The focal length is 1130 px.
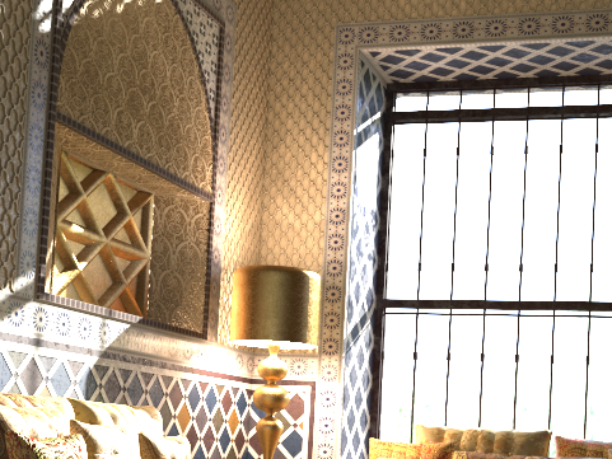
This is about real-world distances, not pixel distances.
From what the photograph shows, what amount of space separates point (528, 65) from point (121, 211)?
419 cm

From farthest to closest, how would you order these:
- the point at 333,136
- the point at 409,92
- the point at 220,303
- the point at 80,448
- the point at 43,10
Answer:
the point at 409,92 → the point at 333,136 → the point at 220,303 → the point at 43,10 → the point at 80,448

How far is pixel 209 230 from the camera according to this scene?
946 cm

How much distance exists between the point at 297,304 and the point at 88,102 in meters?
2.44

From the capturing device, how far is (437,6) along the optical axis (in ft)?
34.0

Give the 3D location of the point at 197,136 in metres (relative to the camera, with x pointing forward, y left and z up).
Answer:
(9.29, 0.86, 0.73)

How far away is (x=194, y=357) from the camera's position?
9.13 meters

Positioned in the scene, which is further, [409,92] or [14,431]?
[409,92]

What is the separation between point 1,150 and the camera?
682 cm

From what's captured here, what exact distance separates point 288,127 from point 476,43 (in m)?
1.86

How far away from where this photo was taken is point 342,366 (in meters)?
10.0

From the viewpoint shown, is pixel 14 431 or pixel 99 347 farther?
pixel 99 347

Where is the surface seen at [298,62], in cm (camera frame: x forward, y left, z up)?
(1073, 6, 151)

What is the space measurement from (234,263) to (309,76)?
1945 millimetres

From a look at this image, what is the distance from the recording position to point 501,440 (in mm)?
9141

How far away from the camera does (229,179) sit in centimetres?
989

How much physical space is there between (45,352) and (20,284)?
49 centimetres

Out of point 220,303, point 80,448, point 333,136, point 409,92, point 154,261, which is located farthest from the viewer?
point 409,92

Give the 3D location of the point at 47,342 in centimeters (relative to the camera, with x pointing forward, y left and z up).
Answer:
(718, 162, -72)

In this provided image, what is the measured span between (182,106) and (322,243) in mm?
1974

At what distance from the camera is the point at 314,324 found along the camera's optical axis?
9311mm

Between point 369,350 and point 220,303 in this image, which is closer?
point 220,303

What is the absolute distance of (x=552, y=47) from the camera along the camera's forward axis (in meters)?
10.1
